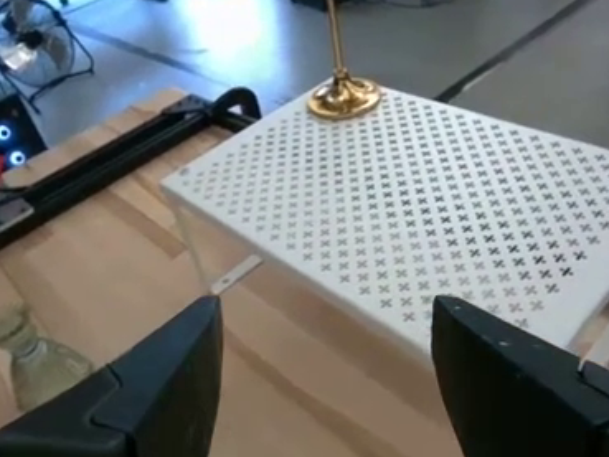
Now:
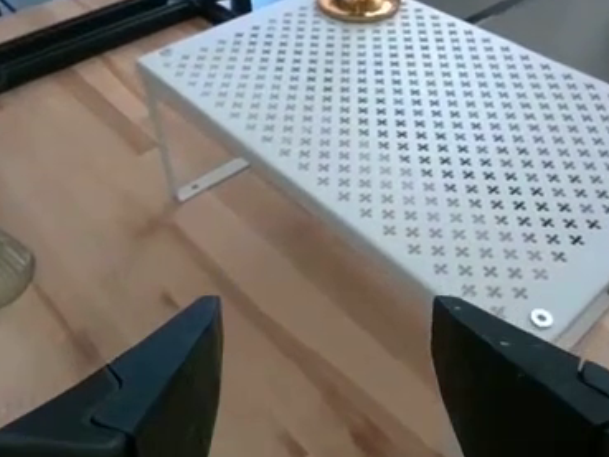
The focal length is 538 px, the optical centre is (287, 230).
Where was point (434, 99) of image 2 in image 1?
[417, 178]
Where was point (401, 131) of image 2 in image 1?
[390, 211]
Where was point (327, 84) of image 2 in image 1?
[323, 179]
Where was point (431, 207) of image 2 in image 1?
[421, 276]
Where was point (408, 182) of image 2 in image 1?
[400, 257]
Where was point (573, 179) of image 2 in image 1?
[545, 232]
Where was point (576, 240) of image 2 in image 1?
[553, 287]
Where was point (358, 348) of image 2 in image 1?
[389, 411]
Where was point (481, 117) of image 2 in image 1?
[460, 188]
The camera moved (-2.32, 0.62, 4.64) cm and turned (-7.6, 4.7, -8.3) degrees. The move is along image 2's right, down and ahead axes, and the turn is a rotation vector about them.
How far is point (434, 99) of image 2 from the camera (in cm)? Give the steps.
Same point in image 1: (417, 178)
Lens distortion: small
Without the rotation = (417, 178) rotated by (7.6, -4.7, 8.3) degrees = (385, 123)
Disparity in x = 385 - 434 = -49 px
Pixels from centre = 385 - 287 = 98 px
Depth = (focal length * move right - pixels from centre * move ahead) / disparity = (538 * (-2.32) - 98 * 4.64) / (-49) = (-1248.16 - 454.72) / (-49) = -1702.88 / (-49) = 34.8 cm
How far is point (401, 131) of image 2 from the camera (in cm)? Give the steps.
Same point in image 1: (390, 211)
Lens distortion: small
Without the rotation = (390, 211) rotated by (7.6, -4.7, 8.3) degrees = (353, 152)
Disparity in x = 353 - 401 = -48 px
Pixels from centre = 353 - 287 = 66 px
Depth = (focal length * move right - pixels from centre * move ahead) / disparity = (538 * (-2.32) - 66 * 4.64) / (-48) = (-1248.16 - 306.24) / (-48) = -1554.4 / (-48) = 32.4 cm
